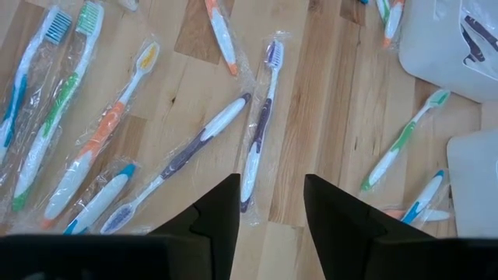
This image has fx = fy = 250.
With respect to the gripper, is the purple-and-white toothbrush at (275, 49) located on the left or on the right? From the hand's current position, the purple-and-white toothbrush at (275, 49) is to the right.
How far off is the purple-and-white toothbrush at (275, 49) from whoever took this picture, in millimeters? From where the picture was taken, the purple-and-white toothbrush at (275, 49) is about 276 millimetres away.
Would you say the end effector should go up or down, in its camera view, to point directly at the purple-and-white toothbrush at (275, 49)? In this camera frame, the fingers aim at the purple-and-white toothbrush at (275, 49) once they move up.
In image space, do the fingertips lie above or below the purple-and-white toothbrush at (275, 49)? The fingertips appear below the purple-and-white toothbrush at (275, 49) in the picture.
